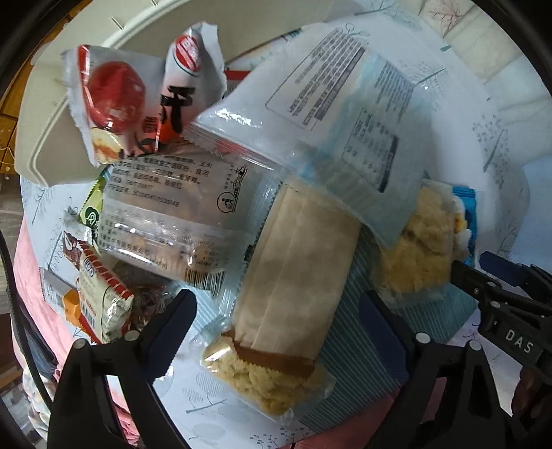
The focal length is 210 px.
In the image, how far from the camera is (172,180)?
4.51 inches

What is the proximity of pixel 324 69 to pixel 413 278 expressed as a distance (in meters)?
0.163

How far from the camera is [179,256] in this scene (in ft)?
0.395

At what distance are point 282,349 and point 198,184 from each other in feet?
0.379

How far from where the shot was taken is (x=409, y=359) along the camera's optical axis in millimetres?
56

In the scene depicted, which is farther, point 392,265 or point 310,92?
point 392,265

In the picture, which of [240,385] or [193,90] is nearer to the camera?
[193,90]

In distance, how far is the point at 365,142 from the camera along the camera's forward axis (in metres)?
0.114

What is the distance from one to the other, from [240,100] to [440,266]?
0.189m

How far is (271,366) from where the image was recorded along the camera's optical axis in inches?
4.75

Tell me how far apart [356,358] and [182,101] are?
0.241 metres

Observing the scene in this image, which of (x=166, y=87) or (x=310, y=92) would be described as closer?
(x=166, y=87)

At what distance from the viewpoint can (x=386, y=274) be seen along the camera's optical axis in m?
0.144

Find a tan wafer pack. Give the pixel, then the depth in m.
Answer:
[296, 272], 0.129 m

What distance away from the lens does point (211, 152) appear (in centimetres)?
11.2

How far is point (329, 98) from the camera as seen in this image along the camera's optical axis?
0.106 metres

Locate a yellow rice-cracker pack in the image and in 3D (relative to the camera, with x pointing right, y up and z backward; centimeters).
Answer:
(265, 380), at (-0.6, -10.0, -12.2)

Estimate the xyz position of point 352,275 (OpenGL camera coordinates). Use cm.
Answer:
(6.4, -3.4, -16.5)

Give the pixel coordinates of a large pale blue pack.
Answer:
[345, 114]

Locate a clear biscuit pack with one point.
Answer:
[172,214]

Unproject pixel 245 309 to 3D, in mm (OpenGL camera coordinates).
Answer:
(-18, -47, -127)

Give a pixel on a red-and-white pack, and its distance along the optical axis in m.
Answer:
(137,96), 0.070 m
